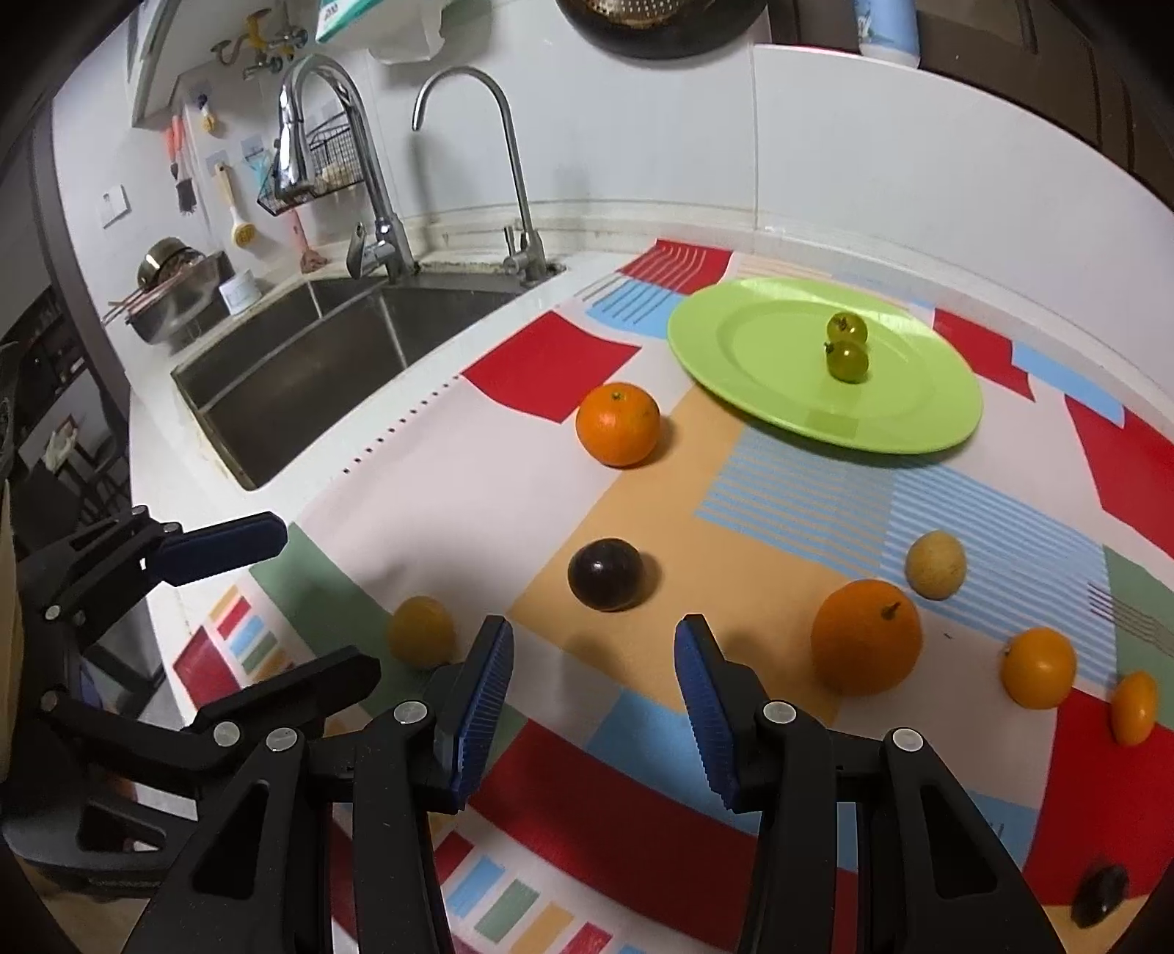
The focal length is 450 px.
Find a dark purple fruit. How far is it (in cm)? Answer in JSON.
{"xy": [605, 574], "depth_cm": 15.5}
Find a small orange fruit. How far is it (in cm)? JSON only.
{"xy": [617, 422], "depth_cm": 19.8}
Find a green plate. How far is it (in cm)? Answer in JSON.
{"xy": [748, 339], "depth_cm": 27.9}
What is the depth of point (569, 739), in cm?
13.5
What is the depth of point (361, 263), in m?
0.49
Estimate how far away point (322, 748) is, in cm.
6.5
